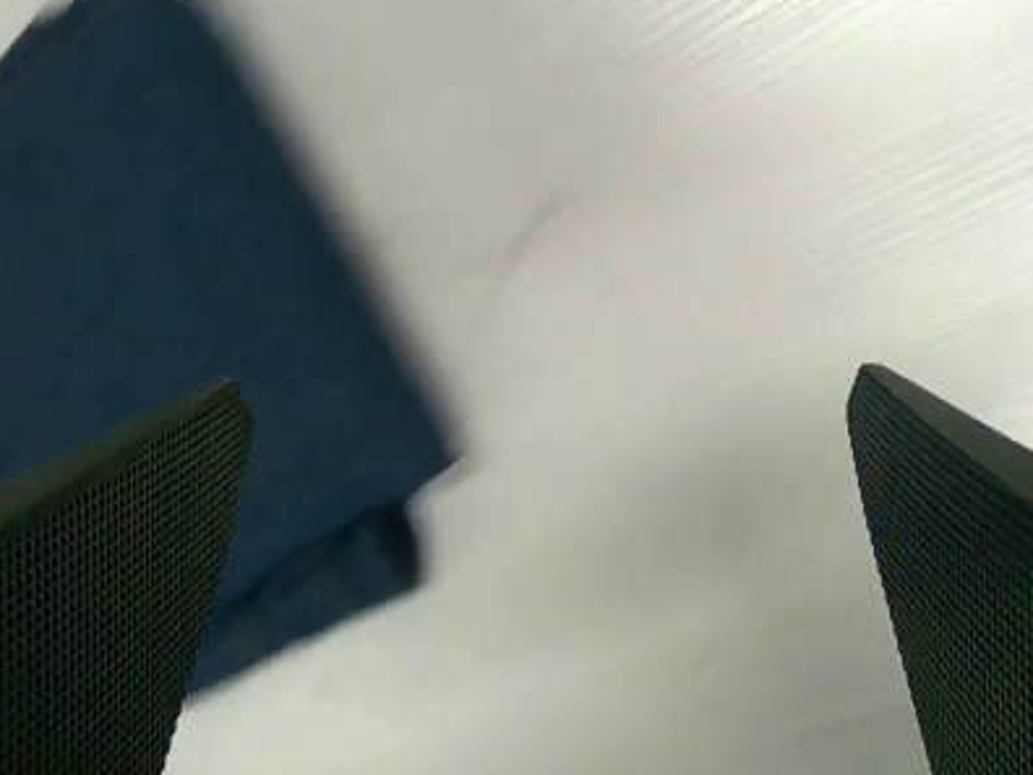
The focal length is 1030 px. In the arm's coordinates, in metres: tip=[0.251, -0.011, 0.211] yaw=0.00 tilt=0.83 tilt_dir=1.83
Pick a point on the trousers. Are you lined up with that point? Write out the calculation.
Trousers: pixel (27, 309)
Where the gripper would land, going straight down: (732, 273)
Gap right in the image ≈ -0.275 m
Gap up in the image ≈ -0.015 m
Image right, in the arm's axes = (cos(yaw), sin(yaw)) = (cos(0.00), sin(0.00)) = (1.000, 0.000)
Image up, in the arm's axes = (-sin(yaw), cos(yaw)) = (0.000, 1.000)
Move = gap right · image right + gap up · image up = -0.275 · (1.000, 0.000) + (-0.015) · (0.000, 1.000) = (-0.275, -0.015) m
Goal = tip + move = (0.251, -0.011) + (-0.275, -0.015) = (-0.024, -0.026) m
Distance to move = √((-0.275)² + (-0.015)²) = 0.275 m
Lined up (within 0.02 m)? 0.275 ≥ 0.02, so no
